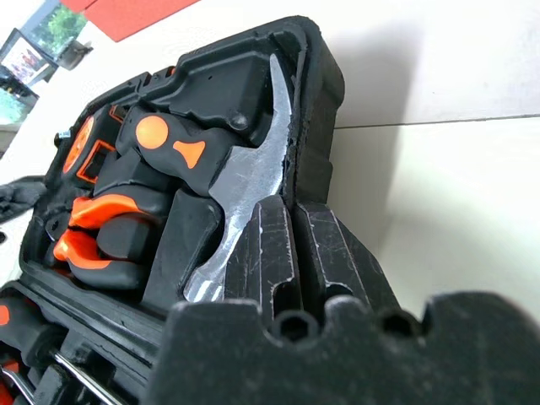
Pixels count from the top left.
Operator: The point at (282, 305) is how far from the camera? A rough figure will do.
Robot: Approximately 6 cm.
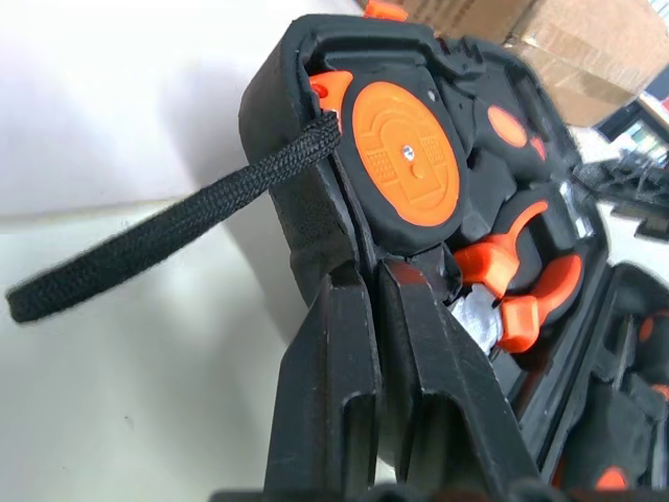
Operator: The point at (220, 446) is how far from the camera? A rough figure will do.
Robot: Approximately 11 cm.
